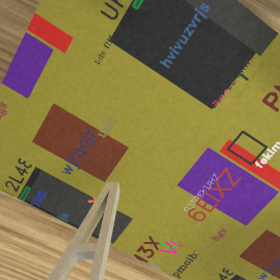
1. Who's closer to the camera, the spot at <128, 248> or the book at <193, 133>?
The book at <193, 133>.
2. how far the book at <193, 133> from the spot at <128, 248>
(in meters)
0.086 meters.
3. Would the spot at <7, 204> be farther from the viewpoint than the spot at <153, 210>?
Yep.
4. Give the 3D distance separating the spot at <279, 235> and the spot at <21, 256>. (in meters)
0.189 meters.
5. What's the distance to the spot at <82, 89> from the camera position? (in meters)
0.183 meters.
